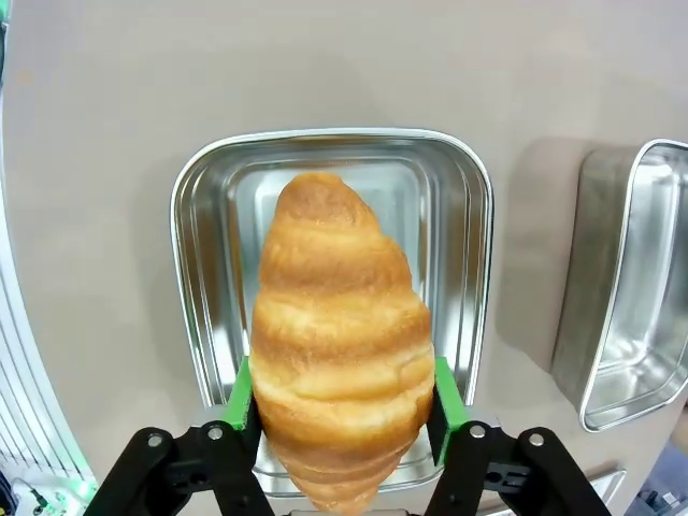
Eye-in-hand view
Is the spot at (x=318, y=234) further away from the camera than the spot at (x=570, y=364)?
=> No
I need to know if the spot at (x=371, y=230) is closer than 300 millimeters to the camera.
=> Yes
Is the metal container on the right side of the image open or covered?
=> The metal container on the right is open.
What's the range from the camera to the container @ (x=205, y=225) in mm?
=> 170 millimeters
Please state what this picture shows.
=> A robotic gripper with green-tipped fingers holds a croissant above a metal tray on a pale surface.
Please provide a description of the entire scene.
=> A golden-brown croissant is held between the green tips of a black gripper, above a shiny rectangular metal tray. A second, deeper metal container stands to the right on the same plain beige surface. A white ridged object is partly visible along the left edge.
